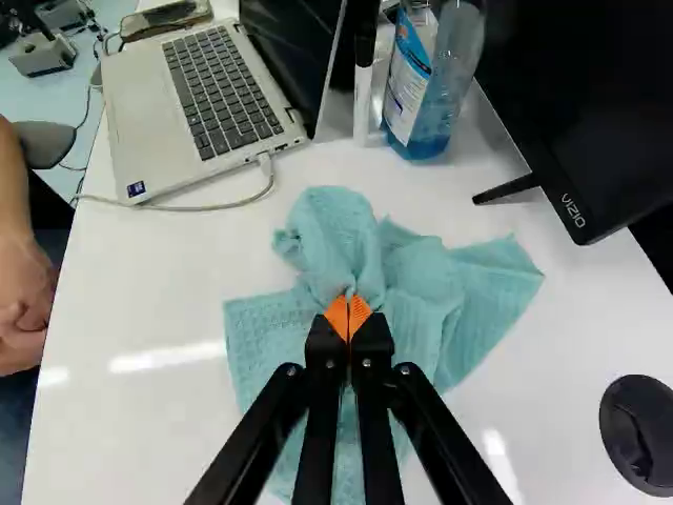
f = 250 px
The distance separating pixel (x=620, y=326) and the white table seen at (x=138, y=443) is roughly 42.9 centimetres.
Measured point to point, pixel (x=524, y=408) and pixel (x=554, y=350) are 6.0 centimetres apart.
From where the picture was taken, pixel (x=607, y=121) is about 17.5 centimetres away.
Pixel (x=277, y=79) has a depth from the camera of 34.4 centimetres.
